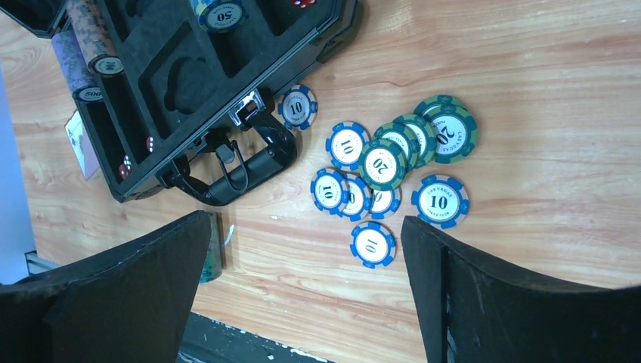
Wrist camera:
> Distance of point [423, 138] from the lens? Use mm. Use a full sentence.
Point [423, 138] is at a depth of 223 mm.
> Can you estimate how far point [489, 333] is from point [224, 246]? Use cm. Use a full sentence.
The vector from point [224, 246] to point [489, 333] has a length of 32 cm.
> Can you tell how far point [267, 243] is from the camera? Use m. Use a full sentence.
The range from the camera to point [267, 243] is 0.33 m.
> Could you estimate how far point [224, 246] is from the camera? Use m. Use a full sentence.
Point [224, 246] has a depth from the camera of 0.36 m.
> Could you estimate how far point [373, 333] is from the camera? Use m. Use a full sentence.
The depth of point [373, 333] is 0.28 m.
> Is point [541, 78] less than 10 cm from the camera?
nope
